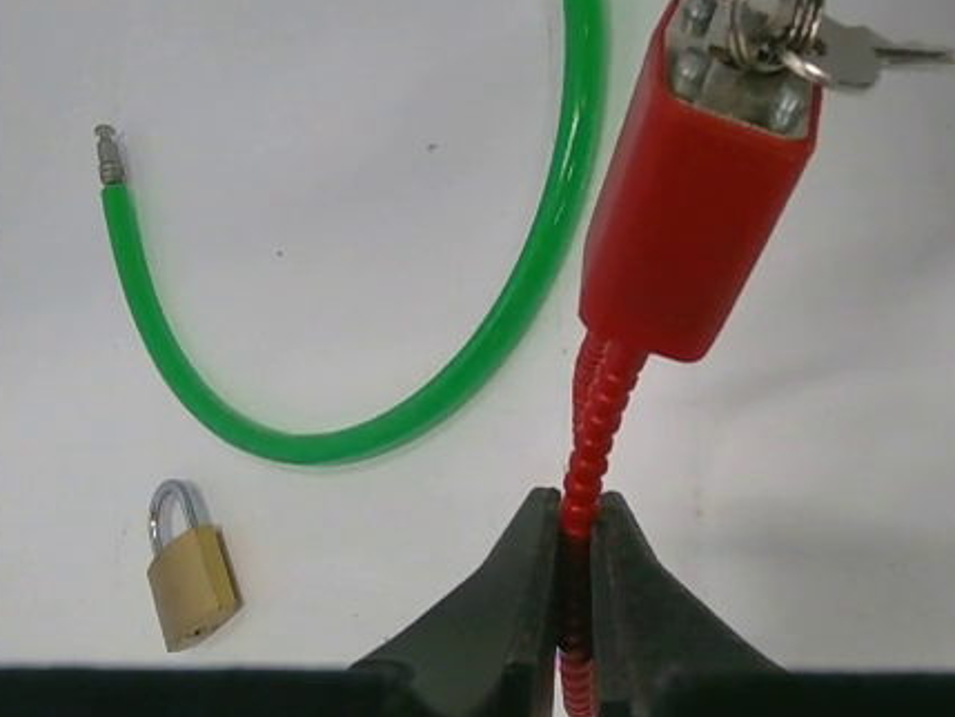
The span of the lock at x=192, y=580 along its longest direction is 7.5 centimeters.
